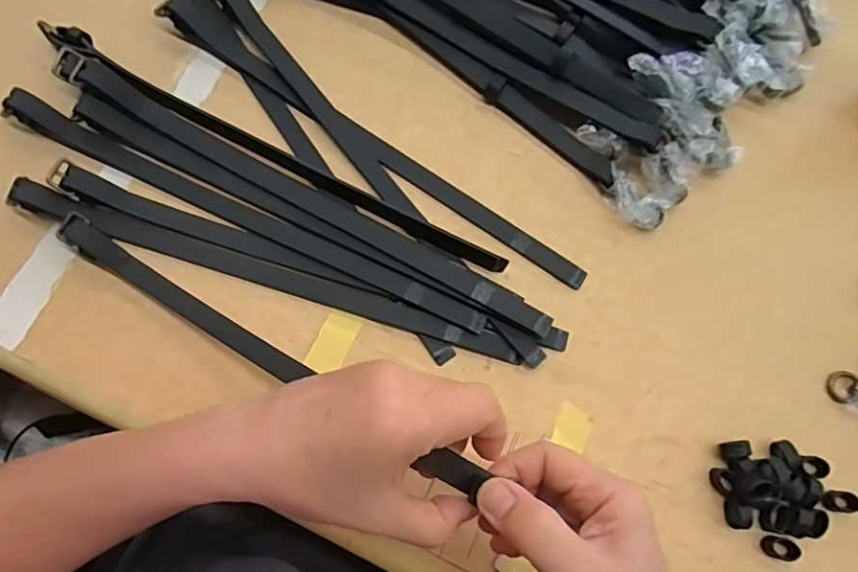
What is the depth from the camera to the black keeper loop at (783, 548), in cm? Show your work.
Opposite edges: (759, 544), (801, 553)
Physical span across the view ≈ 2.9 cm
Span in the image = sqrt((801 - 759)^2 + (553 - 544)^2) = 43 px
Focal length ≈ 530 px
Depth = focal length * physical span / span in the image = 530 * 2.9 / 43 = 35.7 cm
